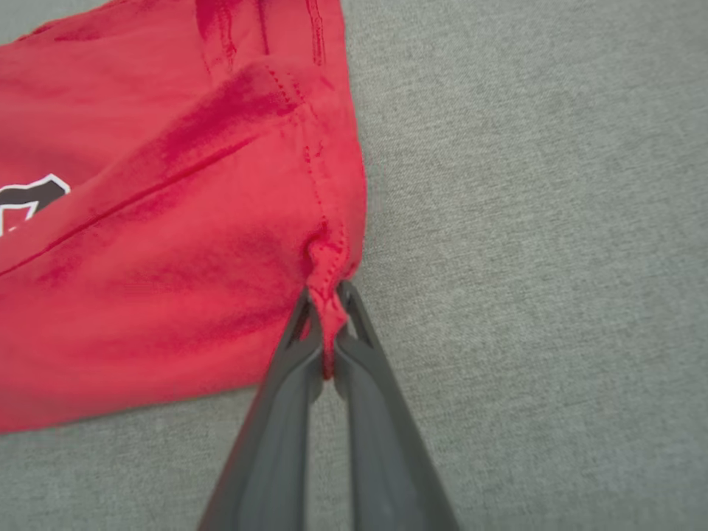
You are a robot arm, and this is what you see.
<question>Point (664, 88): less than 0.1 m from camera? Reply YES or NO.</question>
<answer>NO.</answer>
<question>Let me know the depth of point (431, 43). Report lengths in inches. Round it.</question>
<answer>Around 7 in.</answer>
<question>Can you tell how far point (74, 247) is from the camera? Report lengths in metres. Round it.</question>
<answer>Around 0.13 m.</answer>
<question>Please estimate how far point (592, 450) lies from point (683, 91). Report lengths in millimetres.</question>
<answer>Around 143 mm.</answer>
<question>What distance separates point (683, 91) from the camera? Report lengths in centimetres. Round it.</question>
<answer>Around 15 cm.</answer>
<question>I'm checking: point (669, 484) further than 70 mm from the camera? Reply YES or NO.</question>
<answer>YES.</answer>
